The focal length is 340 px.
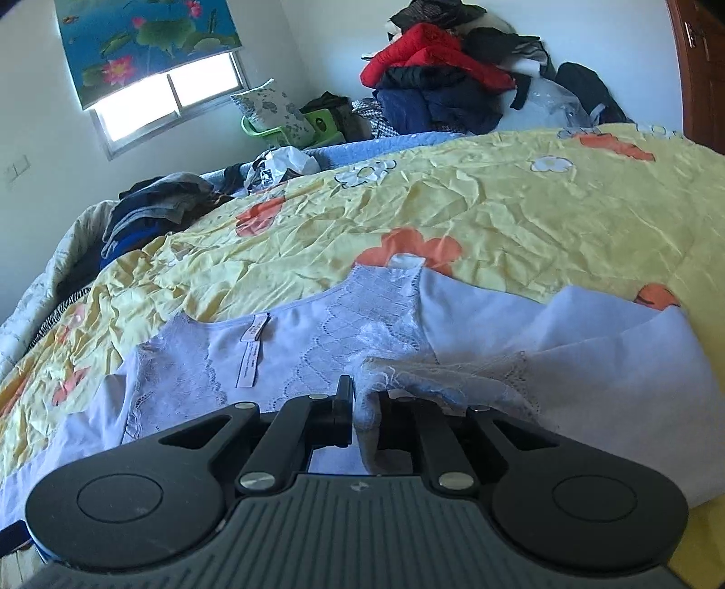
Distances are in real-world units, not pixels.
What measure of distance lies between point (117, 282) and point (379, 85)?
1.41m

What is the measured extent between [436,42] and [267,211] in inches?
45.93

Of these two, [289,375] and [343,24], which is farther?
[343,24]

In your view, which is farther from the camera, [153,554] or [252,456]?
[252,456]

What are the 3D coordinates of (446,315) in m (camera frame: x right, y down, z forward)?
(0.058, 0.008, 0.216)

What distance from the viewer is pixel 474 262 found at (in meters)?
0.25

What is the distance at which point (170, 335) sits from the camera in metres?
0.29

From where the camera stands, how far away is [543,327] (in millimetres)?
171

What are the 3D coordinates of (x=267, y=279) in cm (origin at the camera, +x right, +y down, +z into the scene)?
(-9.1, -2.5, 33.5)

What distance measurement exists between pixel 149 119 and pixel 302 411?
2.34m

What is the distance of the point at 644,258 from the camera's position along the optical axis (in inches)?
7.55

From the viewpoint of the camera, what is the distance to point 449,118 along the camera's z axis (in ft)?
3.93

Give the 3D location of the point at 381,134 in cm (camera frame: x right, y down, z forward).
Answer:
(11.1, -78.2, 142.3)

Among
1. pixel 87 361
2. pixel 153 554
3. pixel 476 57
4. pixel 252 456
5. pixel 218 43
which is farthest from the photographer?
pixel 218 43

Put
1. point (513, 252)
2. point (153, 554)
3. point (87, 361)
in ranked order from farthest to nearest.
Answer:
point (87, 361)
point (513, 252)
point (153, 554)

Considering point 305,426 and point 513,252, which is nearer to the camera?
point 305,426

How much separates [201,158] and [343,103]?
1118mm

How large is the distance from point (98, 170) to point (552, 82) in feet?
8.07

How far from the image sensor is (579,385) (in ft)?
0.46

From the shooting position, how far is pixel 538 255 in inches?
9.34

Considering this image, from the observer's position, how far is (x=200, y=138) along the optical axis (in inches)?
73.88

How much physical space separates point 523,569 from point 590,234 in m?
0.29

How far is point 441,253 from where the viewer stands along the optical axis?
279 mm
